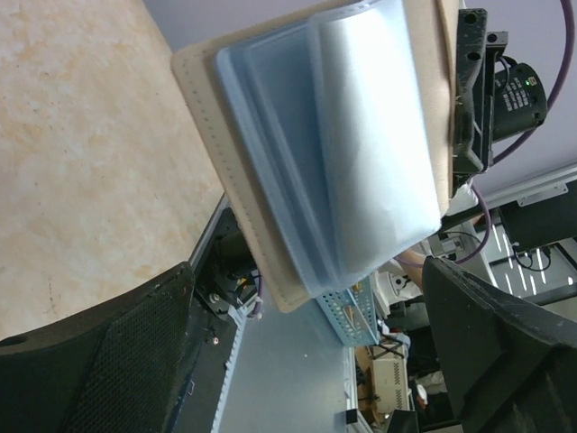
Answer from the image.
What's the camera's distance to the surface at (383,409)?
292.0 cm
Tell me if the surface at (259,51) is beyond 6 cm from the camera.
yes
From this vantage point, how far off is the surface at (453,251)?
105.7 cm
